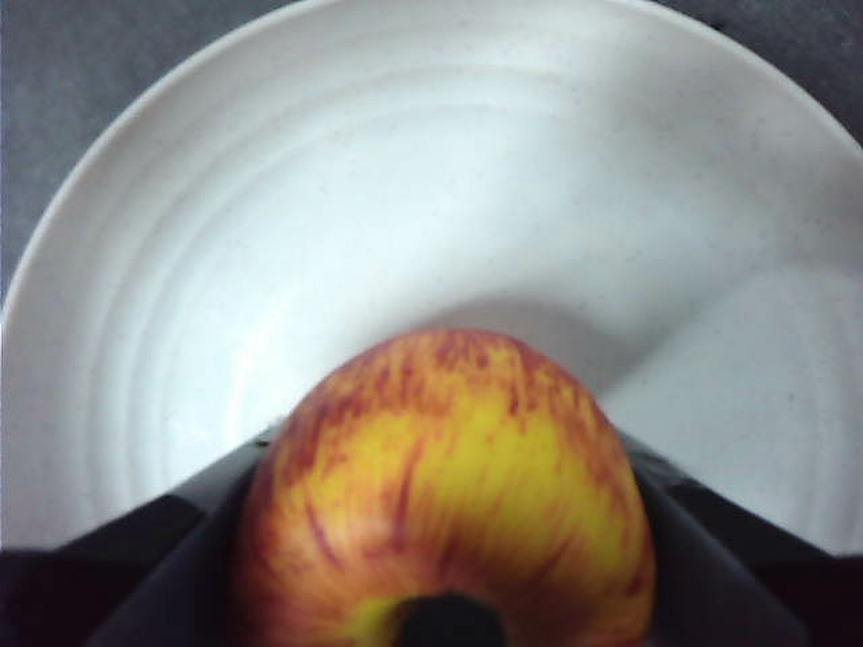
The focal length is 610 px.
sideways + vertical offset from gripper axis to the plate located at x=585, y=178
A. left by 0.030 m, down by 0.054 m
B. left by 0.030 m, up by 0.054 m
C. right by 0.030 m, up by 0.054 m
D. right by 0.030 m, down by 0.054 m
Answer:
C
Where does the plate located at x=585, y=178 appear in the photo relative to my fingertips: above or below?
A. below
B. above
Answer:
B
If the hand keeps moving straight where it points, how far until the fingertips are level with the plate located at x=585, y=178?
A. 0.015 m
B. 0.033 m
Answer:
A
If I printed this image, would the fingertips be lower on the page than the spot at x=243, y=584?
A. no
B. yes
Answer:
A
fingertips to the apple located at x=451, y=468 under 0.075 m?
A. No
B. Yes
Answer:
B
